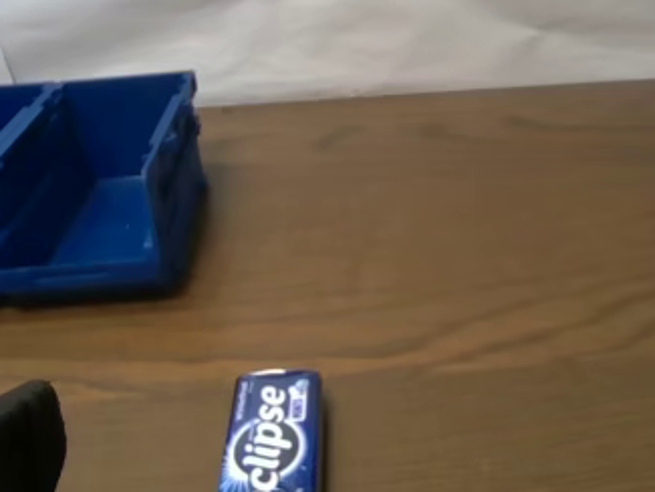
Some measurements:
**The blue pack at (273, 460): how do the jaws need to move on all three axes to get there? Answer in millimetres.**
Go 43 millimeters left, 143 millimeters down and 101 millimeters forward.

